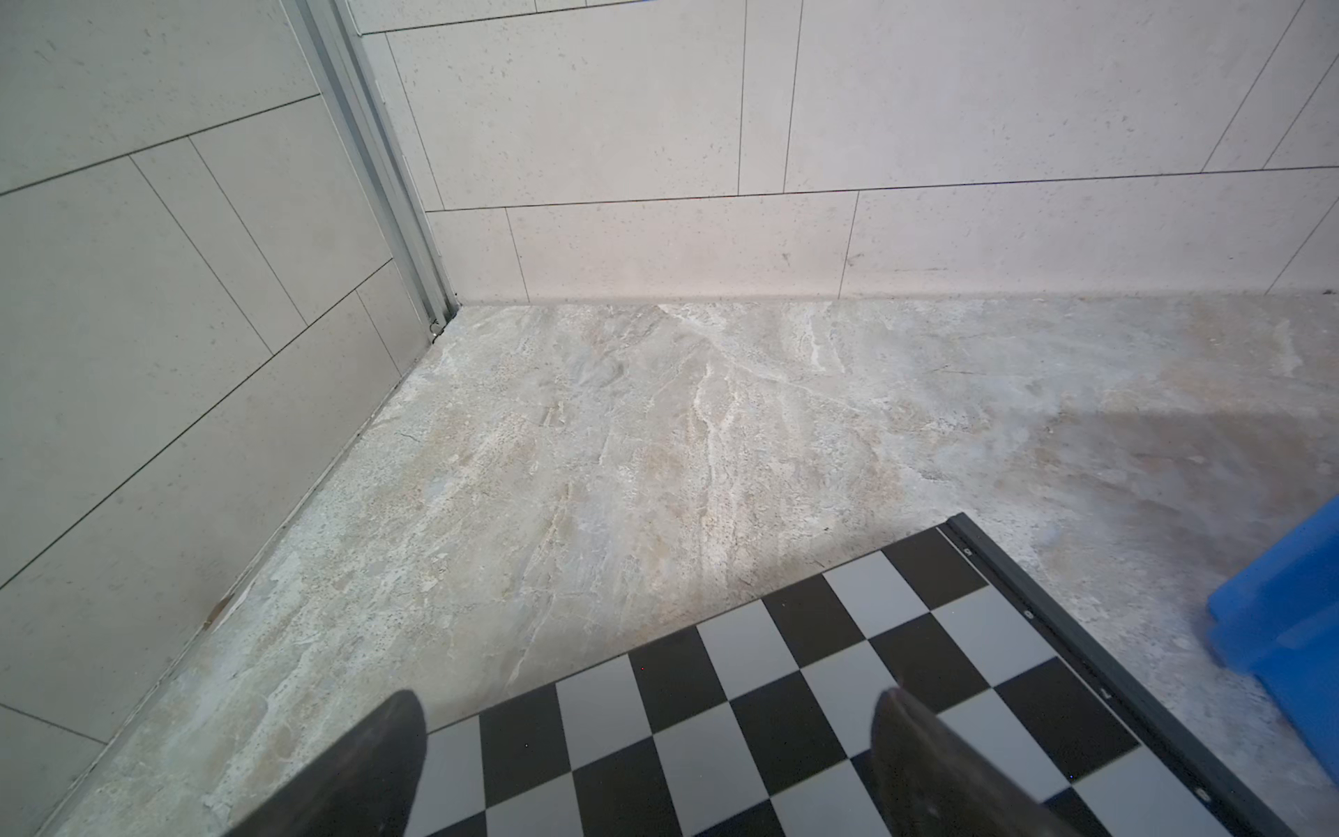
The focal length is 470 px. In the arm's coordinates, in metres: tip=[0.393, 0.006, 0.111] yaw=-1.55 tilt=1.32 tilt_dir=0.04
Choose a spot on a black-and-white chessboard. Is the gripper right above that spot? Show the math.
Black-and-white chessboard: at (708, 734)
Going straight down, the gripper lands at: (677, 790)
Gap right in the picture: about 0.010 m
Gap up in the picture: about 0.013 m
Picture right, in the arm's axes = (cos(yaw), sin(yaw)) = (cos(-1.55), sin(-1.55)) = (0.021, -1.000)
Picture up, in the arm's axes = (-sin(yaw), cos(yaw)) = (1.000, 0.021)
Move = gap right * picture right + gap up * picture up = 0.010 * (0.021, -1.000) + 0.013 * (1.000, 0.021) = (0.013, -0.010) m
Target = tip + move = (0.393, 0.006) + (0.013, -0.010) = (0.406, -0.004) m
Distance to move = sqrt(0.013^2 + (-0.010)^2) = 0.016 m
Lined up (within 0.02 m)? 0.016 < 0.02, so yes
